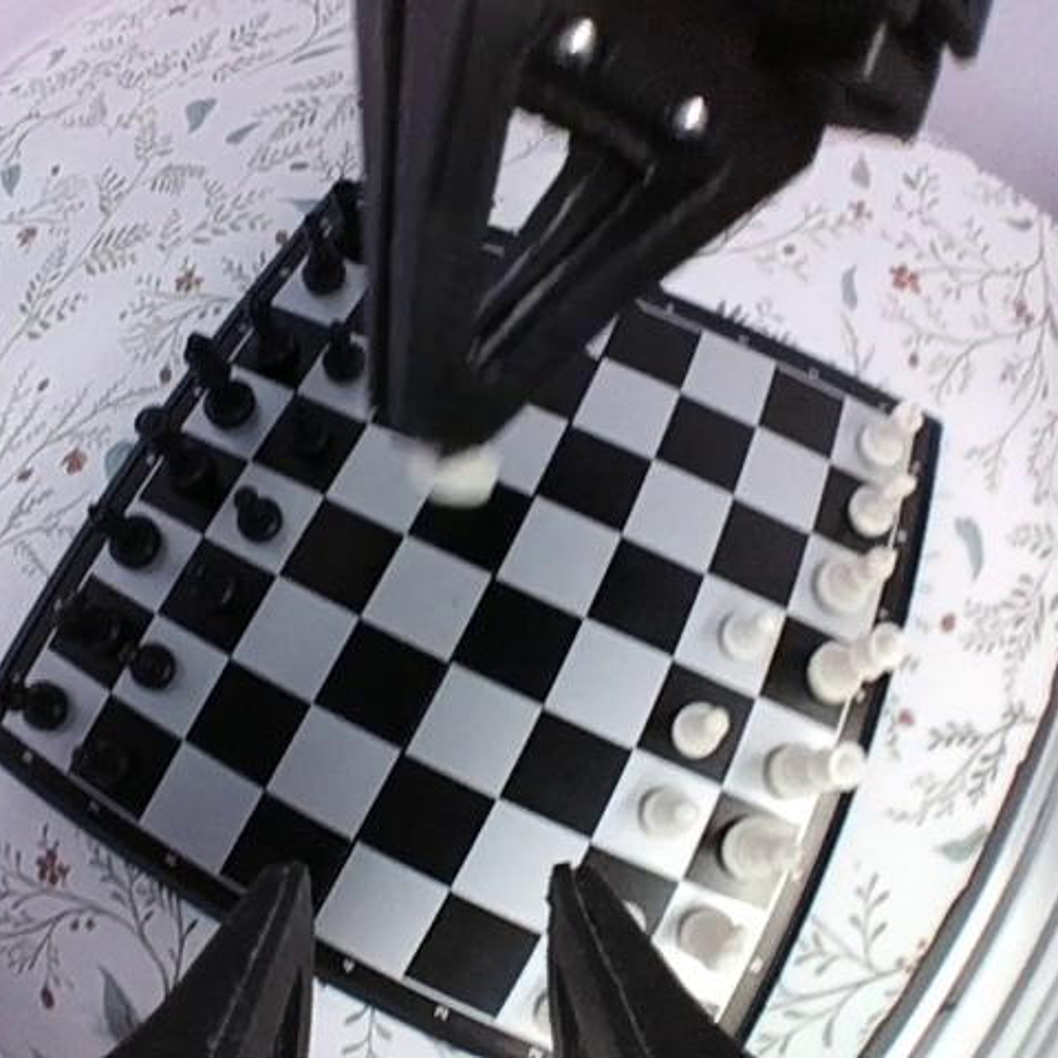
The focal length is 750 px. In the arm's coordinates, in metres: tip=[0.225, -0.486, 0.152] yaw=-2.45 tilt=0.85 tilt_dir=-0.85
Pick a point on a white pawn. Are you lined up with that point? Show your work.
White pawn: pixel (702, 726)
Going straight down, the gripper lands at: (445, 859)
Offset right in the picture ≈ 0.080 m
Offset up in the picture ≈ 0.037 m
Picture right, in the arm's axes = (cos(yaw), sin(yaw)) = (cos(-2.45), sin(-2.45)) = (-0.770, -0.638)
Picture up, in the arm's axes = (-sin(yaw), cos(yaw)) = (0.638, -0.770)
Move = offset right × picture right + offset up × picture up = 0.080 × (-0.770, -0.638) + 0.037 × (0.638, -0.770) = (-0.038, -0.080) m
New position = tip + move = (0.225, -0.486) + (-0.038, -0.080) = (0.187, -0.566) m
Distance to move = √((-0.038)² + (-0.080)²) = 0.089 m
Lined up (within 0.02 m)? 0.089 ≥ 0.02, so no
